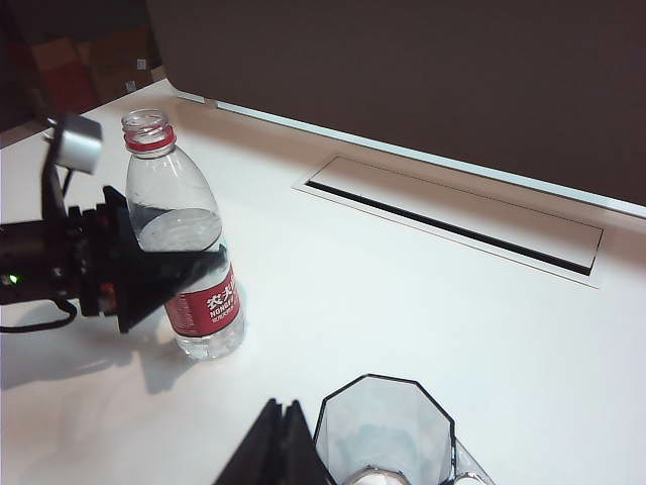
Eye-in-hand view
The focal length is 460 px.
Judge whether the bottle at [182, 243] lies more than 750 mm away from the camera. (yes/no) no
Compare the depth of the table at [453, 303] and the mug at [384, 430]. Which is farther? The table is further.
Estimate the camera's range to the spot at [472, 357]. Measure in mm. It's about 422 mm away.
